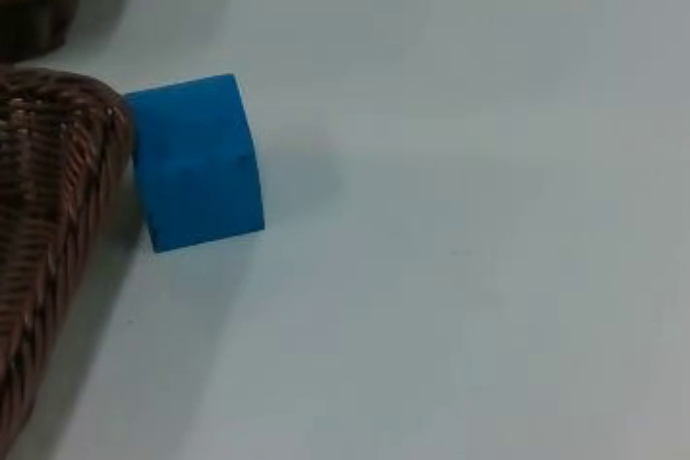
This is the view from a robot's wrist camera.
Which side of centre would the blue cube at (x=198, y=178) appear on in a copy of this photo wrongly mirrored left-to-right twice, left or right?
A) left
B) right
A

If the photo were rotated 180 degrees, which side would the blue cube at (x=198, y=178) end up on, left or right?
A) right
B) left
A

